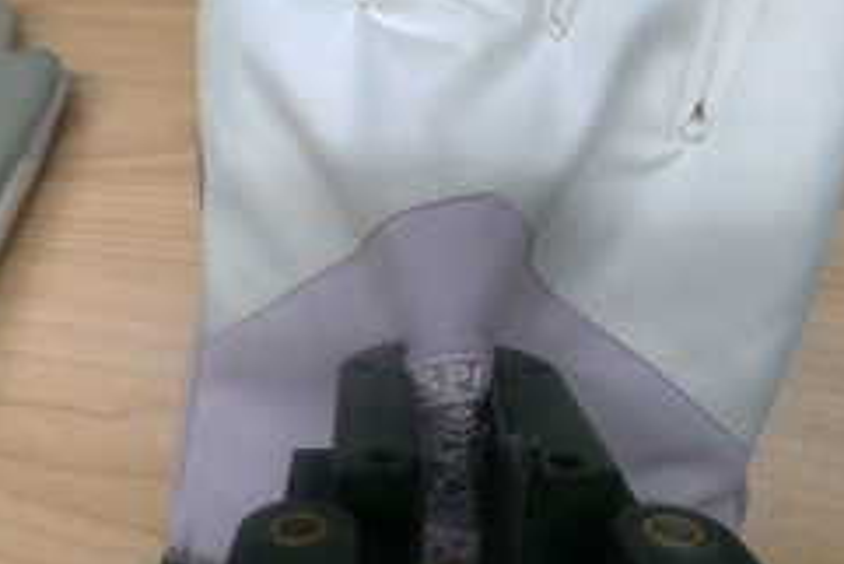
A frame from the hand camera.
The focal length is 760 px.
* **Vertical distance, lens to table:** 183 mm
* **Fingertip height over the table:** 77 mm
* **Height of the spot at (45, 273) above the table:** 0 mm
